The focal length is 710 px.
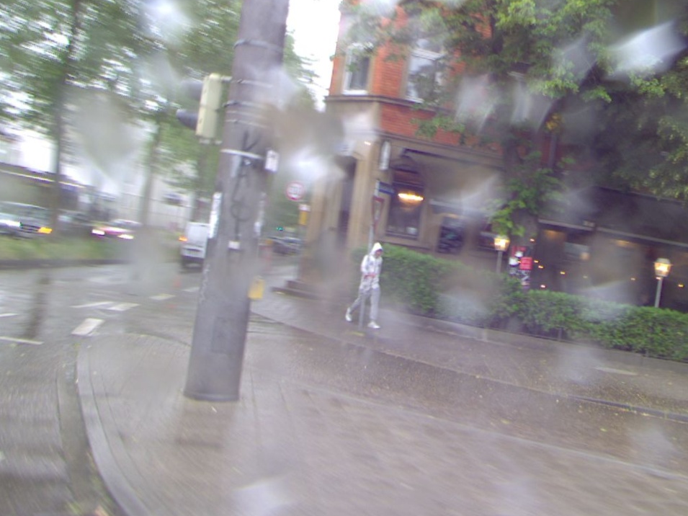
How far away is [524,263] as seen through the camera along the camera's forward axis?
50.4 feet

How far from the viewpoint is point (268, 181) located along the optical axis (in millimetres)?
6751

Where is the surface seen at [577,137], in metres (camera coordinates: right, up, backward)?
(5.35, 2.65, -15.81)

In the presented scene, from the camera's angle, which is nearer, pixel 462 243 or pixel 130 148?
pixel 462 243

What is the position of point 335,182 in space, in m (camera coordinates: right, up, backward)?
(-0.21, 2.14, -21.00)

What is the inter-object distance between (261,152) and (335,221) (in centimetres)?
1445

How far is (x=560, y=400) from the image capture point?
10648 millimetres

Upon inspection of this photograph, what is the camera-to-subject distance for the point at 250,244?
6.64 metres

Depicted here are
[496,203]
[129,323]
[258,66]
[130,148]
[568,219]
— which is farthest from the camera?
[130,148]

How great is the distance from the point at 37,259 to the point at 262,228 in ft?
49.9

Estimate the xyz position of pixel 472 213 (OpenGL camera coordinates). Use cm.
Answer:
(314, 104, -1698)

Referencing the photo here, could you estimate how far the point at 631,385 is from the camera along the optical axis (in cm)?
1237

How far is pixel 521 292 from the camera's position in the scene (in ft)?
50.3

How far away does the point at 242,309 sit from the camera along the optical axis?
261 inches

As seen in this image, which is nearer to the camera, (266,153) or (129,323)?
(266,153)

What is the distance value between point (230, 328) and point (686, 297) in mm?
19374

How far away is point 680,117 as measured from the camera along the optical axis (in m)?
13.1

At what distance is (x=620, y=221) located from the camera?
1877cm

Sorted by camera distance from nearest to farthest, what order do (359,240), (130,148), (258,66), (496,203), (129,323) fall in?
(258,66) → (129,323) → (496,203) → (359,240) → (130,148)

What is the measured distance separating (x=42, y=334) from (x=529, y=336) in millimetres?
9931

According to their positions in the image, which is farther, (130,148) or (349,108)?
(130,148)

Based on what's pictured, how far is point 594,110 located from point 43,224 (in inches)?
830

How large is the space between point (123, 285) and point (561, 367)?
1039 cm
